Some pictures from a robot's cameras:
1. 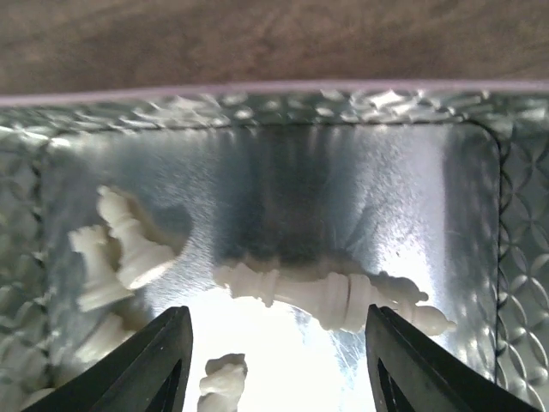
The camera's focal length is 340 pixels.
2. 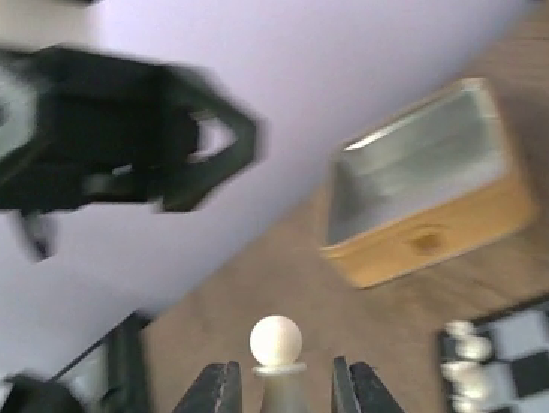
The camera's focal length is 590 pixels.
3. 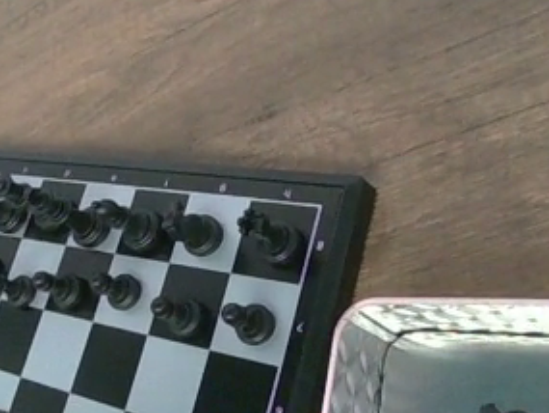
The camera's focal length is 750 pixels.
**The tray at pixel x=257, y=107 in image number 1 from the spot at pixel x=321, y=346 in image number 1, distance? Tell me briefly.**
About 3.5 in apart.

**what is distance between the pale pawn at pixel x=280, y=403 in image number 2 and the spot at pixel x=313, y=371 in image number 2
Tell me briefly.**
About 17.4 in.

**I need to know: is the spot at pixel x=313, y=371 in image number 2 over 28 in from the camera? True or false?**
false

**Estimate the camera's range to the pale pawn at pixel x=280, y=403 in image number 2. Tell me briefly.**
Depth: 3.4 in.

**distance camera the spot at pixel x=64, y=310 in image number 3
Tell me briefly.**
Close to 13.3 in.

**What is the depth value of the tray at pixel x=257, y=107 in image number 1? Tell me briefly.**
Roughly 3.7 in from the viewpoint.

